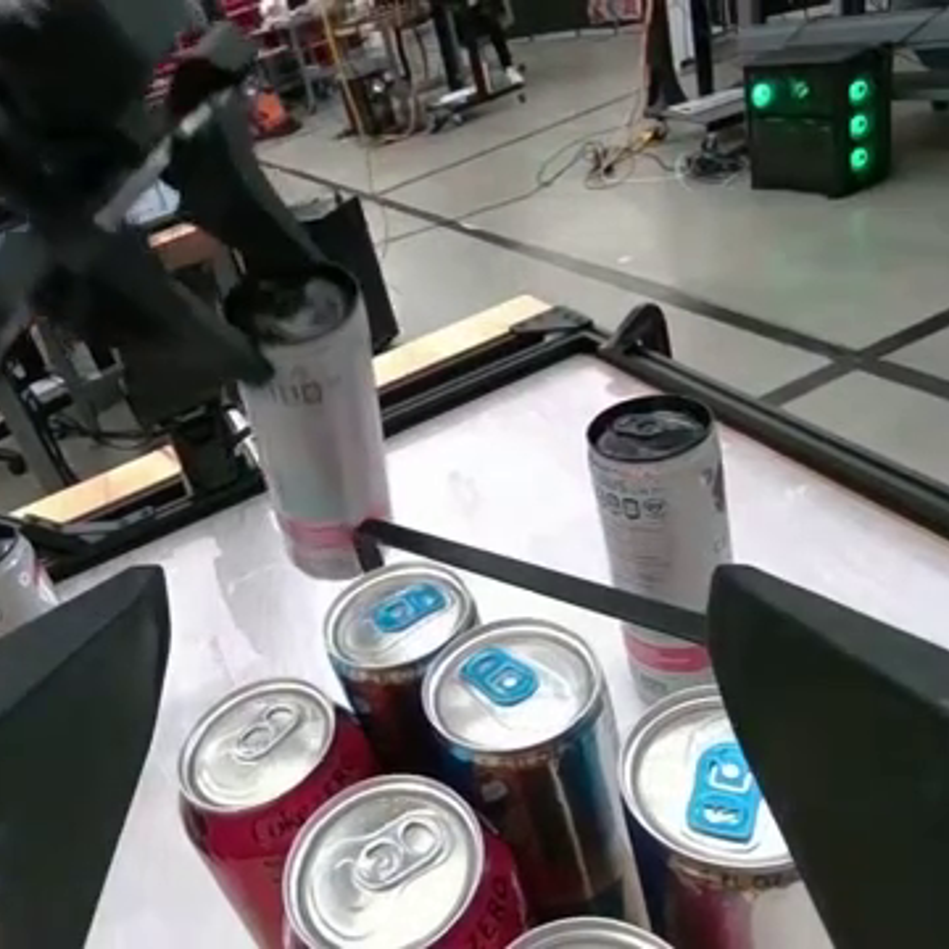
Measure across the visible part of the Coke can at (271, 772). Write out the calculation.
Physical span ≈ 6.3 cm
Endpoints: (215, 875), (316, 690)
Span in pixels = sqrt((316 - 215)^2 + (875 - 690)^2) = 211 px
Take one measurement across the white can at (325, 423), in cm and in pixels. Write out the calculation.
Physical span ≈ 5.0 cm
Endpoints: (253, 435), (378, 415)
Span in pixels = sqrt((378 - 253)^2 + (435 - 415)^2) = 127 px
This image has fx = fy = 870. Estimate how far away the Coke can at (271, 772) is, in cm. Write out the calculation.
Distance = focal length * physical span / span in pixels = 870 * 6.3 / 211 = 26.0 cm
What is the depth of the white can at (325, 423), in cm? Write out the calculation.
Distance = focal length * physical span / span in pixels = 870 * 5.0 / 127 = 34.3 cm
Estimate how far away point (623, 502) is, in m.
0.377
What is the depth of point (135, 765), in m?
0.093
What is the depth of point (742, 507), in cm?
55.6
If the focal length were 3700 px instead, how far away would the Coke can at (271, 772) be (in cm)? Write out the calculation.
Distance = focal length * physical span / span in pixels = 3700 * 6.3 / 211 = 110.5 cm
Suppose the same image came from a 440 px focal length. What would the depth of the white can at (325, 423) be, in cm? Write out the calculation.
Distance = focal length * physical span / span in pixels = 440 * 5.0 / 127 = 17.3 cm
